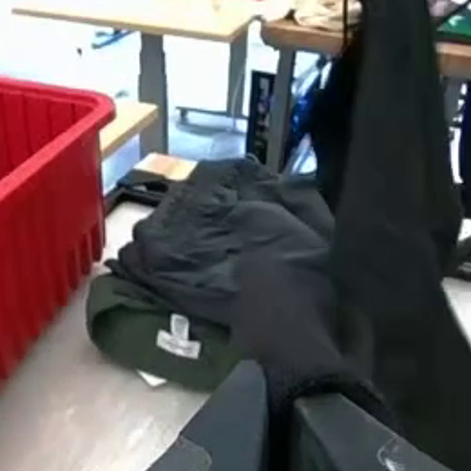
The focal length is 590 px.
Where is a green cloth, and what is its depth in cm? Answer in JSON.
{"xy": [194, 359], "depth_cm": 61.9}
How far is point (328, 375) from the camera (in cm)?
9.4
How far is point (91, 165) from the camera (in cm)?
69.0
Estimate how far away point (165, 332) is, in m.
0.623
